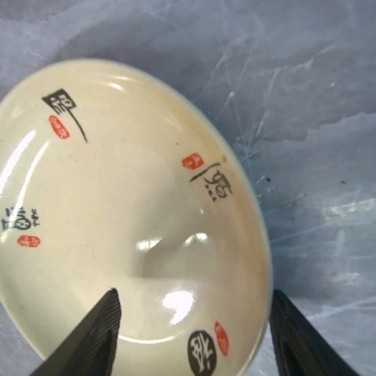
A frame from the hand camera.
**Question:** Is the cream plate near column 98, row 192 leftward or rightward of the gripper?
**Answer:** Going by the photo, left.

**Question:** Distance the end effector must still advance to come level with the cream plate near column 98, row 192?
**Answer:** About 1.3 in, forward only.

